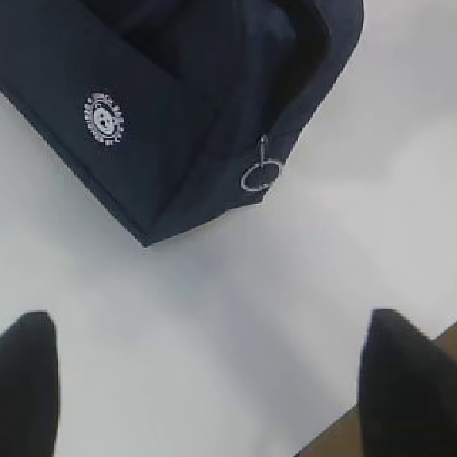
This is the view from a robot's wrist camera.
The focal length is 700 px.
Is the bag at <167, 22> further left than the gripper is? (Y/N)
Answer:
Y
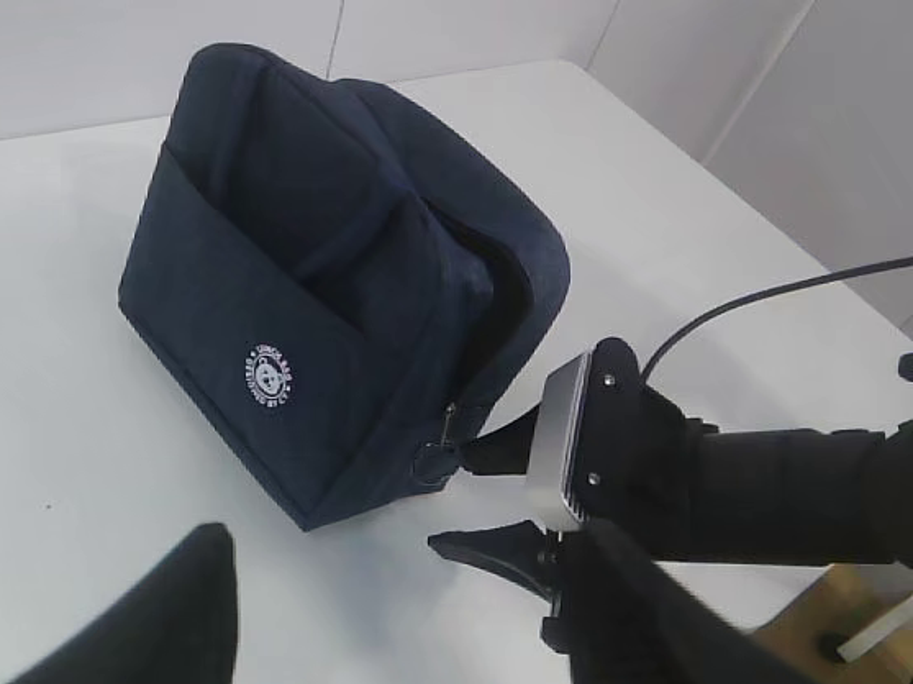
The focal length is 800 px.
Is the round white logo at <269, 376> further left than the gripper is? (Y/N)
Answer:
Y
